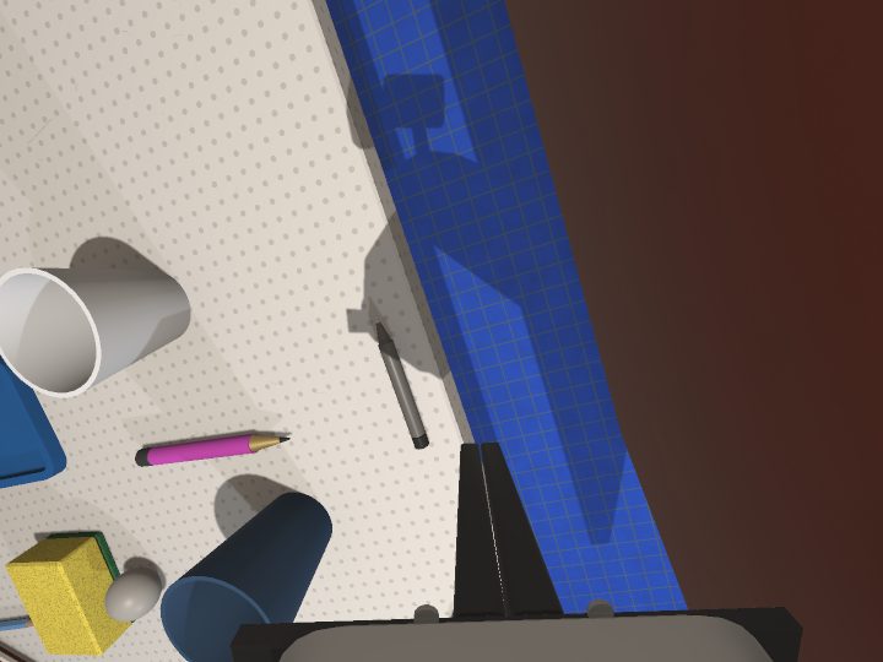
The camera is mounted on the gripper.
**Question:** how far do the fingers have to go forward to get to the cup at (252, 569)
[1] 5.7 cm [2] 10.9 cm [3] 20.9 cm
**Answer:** 1

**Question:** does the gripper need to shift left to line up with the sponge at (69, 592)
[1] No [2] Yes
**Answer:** 2

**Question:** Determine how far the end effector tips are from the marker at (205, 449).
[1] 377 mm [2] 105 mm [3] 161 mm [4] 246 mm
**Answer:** 4

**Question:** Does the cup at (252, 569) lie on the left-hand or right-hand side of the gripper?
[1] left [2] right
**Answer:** 1

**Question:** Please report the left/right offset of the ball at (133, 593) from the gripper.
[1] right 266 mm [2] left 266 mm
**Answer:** 2

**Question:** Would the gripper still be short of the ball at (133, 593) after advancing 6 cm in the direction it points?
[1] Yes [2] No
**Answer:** 1

